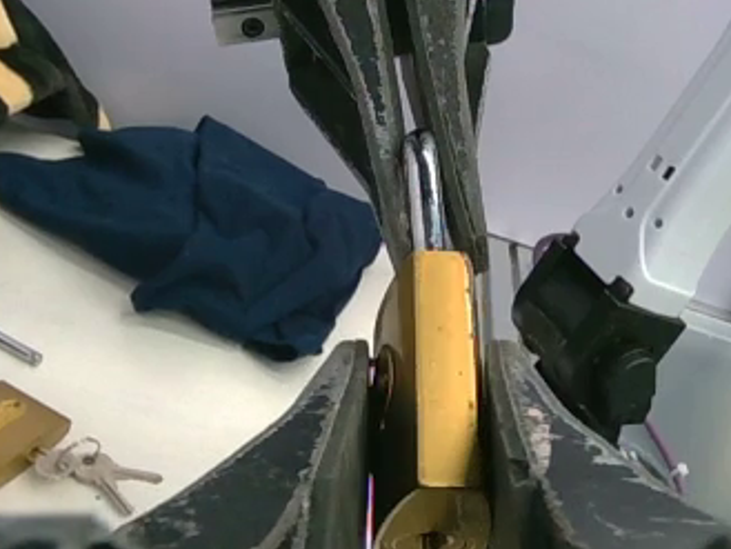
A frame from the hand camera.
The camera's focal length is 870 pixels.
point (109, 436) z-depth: 47.7 cm
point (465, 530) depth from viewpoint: 11.7 cm
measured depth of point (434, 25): 16.9 cm
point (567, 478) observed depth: 8.6 cm
